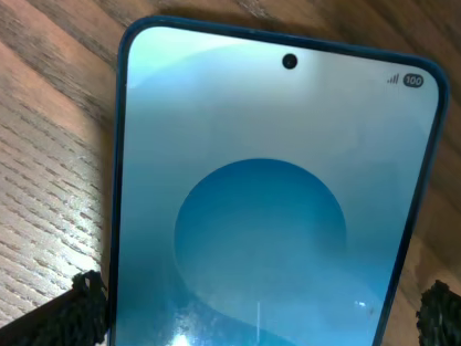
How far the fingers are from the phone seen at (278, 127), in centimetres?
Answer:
4.8 cm.
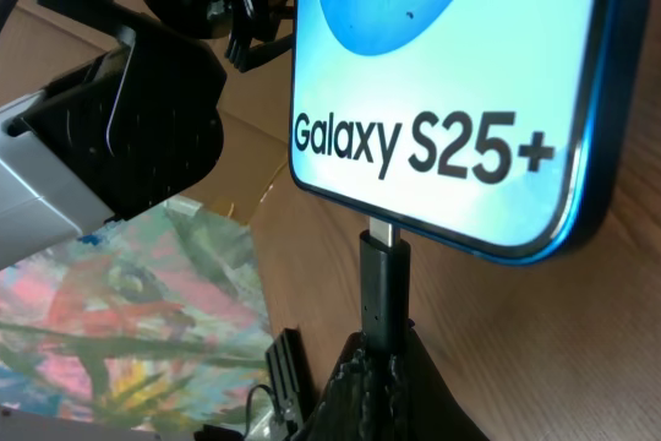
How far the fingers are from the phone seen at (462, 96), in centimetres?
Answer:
6.4 cm.
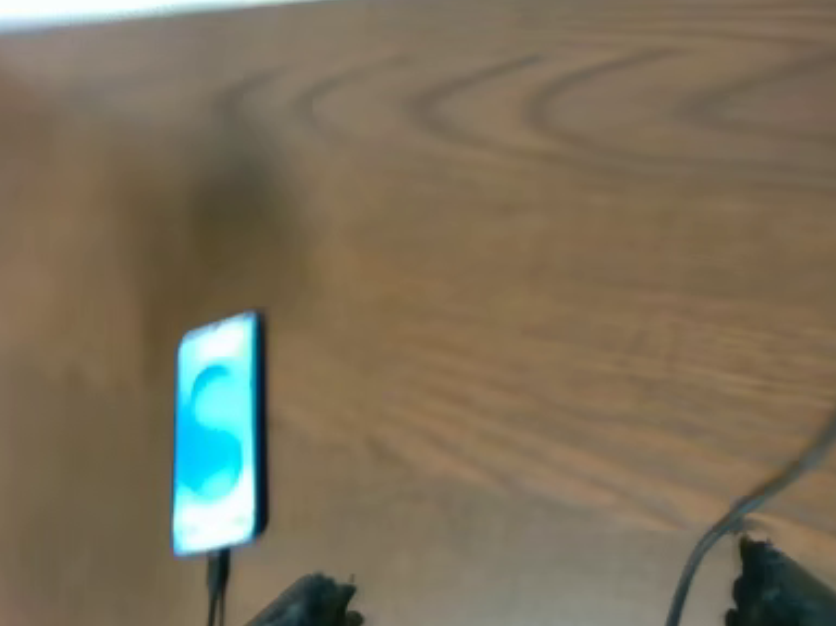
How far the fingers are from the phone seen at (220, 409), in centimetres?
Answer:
44.2 cm.
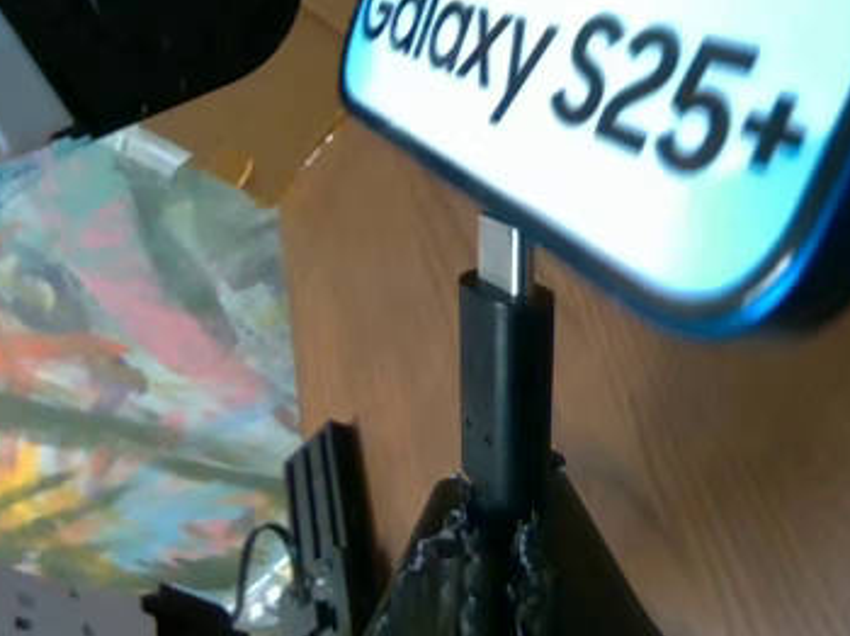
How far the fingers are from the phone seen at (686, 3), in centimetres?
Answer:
6.8 cm.
